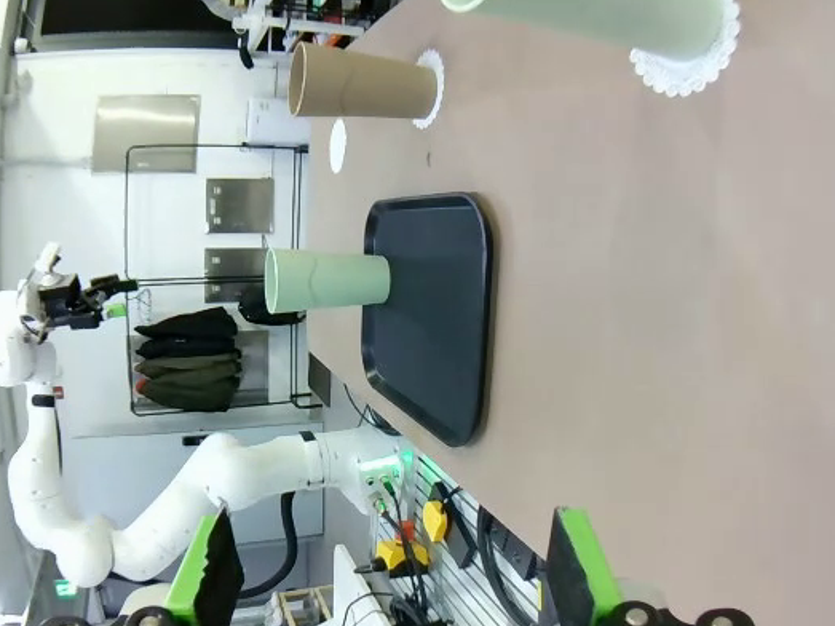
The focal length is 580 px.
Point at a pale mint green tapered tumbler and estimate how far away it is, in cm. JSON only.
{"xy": [302, 278], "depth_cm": 71.4}
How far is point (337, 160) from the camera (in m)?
0.963
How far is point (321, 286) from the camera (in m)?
0.727
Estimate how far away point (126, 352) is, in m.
4.166
